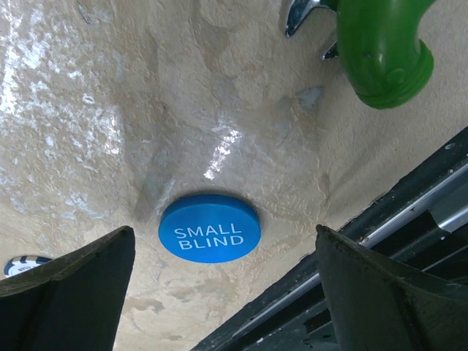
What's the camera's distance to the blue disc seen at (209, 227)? 150mm or so.
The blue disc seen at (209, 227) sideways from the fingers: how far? 7mm left, roughly.
